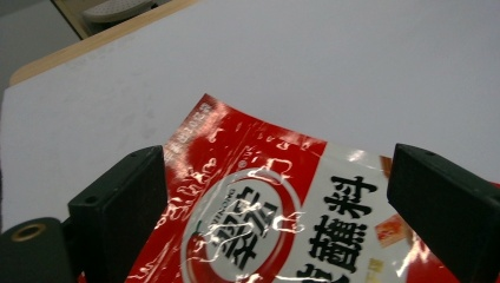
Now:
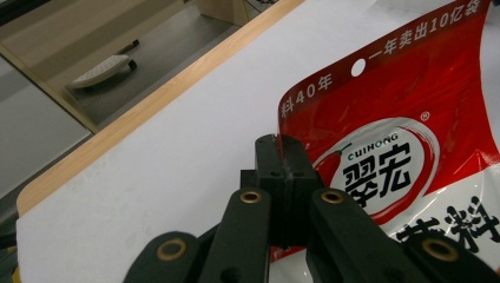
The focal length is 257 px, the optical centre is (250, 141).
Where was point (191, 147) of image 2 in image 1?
[213, 43]
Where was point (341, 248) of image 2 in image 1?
on the gripper
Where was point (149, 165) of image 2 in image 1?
[161, 55]
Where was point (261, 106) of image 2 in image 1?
[301, 14]
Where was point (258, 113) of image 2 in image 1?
[297, 20]
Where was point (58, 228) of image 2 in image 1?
[49, 100]
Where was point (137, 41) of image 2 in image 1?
out of view
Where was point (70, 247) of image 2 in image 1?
[59, 119]
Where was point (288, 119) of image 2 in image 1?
moved
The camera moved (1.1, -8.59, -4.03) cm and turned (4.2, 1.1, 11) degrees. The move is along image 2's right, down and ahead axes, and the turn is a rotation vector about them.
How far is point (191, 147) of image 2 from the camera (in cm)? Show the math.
Same point in image 1: (213, 43)
Lens distortion: small
Without the rotation = (213, 43) rotated by (-4.2, -1.1, -11) degrees = (193, 73)
Parallax in y = 73 - 147 = -74 px
Pixels from centre = 73 - 141 = -68 px
Depth = (focal length * move down - pixels from centre * move ahead) / parallax = (257 * (-8.59) - (-68) * (-4.03)) / (-74) = (-2207.63 - 274.04) / (-74) = -2481.67 / (-74) = 33.5 cm
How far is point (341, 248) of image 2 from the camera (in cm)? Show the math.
Same point in image 1: it moves with the camera, so can't triangulate
Depth ~ 5.4 cm
